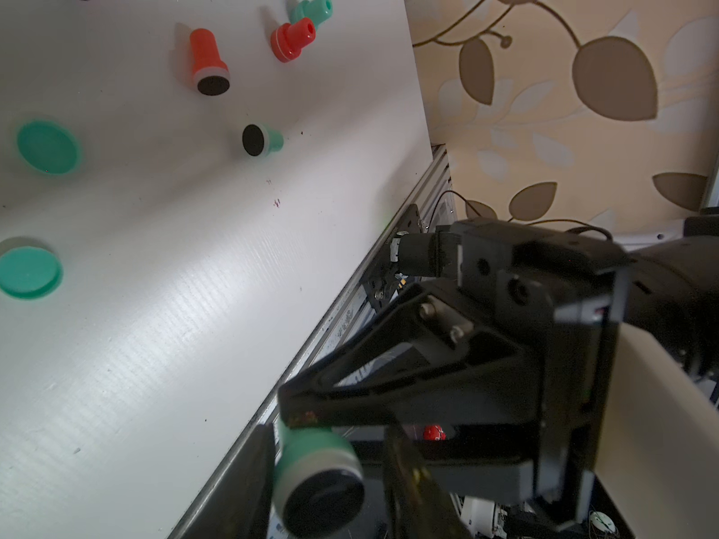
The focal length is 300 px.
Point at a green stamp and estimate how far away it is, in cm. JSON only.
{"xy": [317, 473], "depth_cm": 8.6}
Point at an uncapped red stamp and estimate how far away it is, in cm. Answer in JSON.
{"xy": [210, 60], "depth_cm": 21.3}
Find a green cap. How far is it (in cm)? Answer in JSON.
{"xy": [28, 273], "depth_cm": 16.0}
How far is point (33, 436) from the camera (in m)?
0.166
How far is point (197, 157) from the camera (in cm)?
22.9
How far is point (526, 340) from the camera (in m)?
0.105
